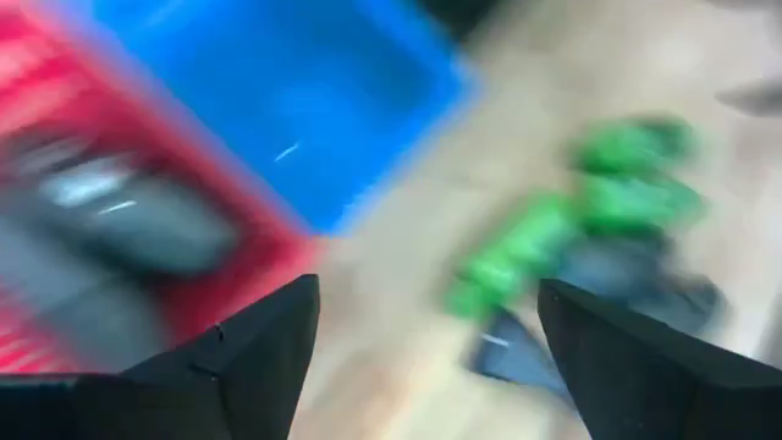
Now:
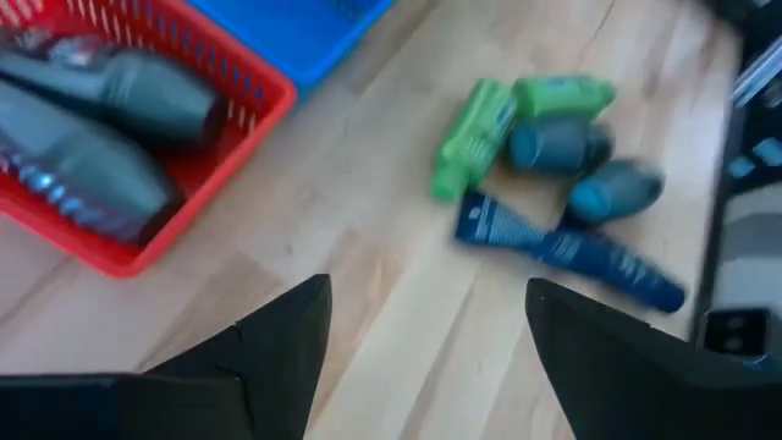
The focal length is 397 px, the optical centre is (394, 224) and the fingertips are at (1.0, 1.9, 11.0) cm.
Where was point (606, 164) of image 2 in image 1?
[663, 289]
